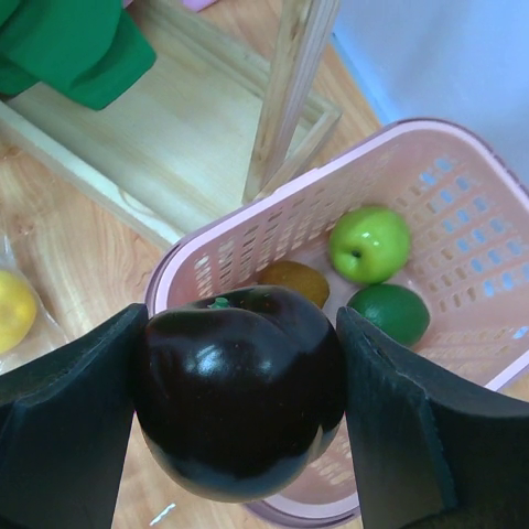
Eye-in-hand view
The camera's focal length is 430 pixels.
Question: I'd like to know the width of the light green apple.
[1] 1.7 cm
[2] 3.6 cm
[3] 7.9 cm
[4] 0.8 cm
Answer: [3]

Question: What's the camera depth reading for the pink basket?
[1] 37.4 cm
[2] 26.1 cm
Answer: [1]

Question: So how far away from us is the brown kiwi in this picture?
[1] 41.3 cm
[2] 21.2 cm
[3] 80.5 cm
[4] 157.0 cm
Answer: [1]

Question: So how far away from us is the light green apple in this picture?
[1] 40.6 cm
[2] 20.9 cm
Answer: [1]

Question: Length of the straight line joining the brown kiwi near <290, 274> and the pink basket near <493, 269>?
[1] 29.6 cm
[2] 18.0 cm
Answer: [2]

